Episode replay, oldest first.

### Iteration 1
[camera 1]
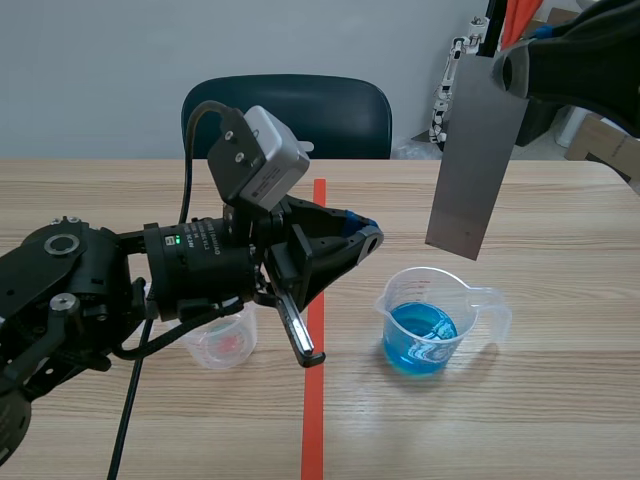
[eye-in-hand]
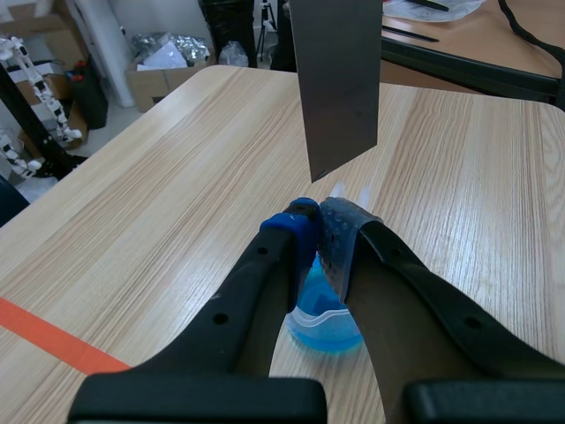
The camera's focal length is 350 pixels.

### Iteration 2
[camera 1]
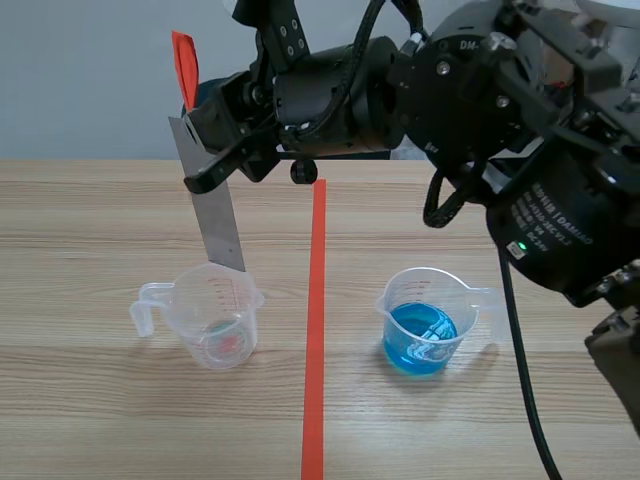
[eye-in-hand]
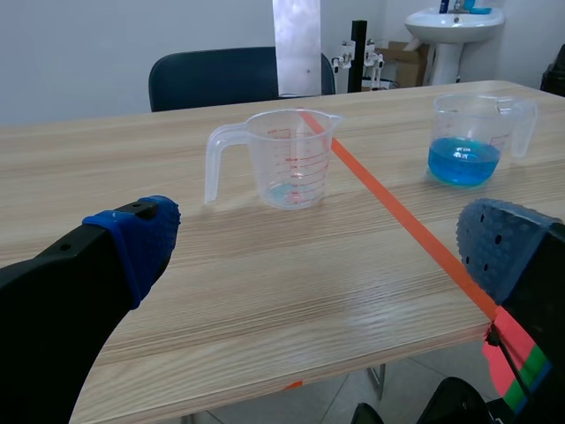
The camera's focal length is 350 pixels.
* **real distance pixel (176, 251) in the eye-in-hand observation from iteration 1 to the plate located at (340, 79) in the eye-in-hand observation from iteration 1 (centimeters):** 27.5
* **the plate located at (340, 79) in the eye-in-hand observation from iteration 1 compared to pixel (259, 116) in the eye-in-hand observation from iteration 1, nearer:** plate located at (340, 79) in the eye-in-hand observation from iteration 1
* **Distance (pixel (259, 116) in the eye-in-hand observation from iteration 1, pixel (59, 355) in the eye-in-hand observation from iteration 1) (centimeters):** 40.4
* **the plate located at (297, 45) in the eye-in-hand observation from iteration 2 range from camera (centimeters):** 33.7
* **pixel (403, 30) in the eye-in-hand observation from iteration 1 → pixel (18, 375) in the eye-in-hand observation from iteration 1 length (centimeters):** 81.3
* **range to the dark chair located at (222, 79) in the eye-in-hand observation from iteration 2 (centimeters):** 81.9
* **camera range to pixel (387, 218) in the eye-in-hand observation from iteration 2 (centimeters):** 36.5
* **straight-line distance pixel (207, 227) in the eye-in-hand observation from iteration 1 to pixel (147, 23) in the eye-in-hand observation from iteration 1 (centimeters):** 246.9
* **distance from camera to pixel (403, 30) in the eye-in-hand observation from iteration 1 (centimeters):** 70.8
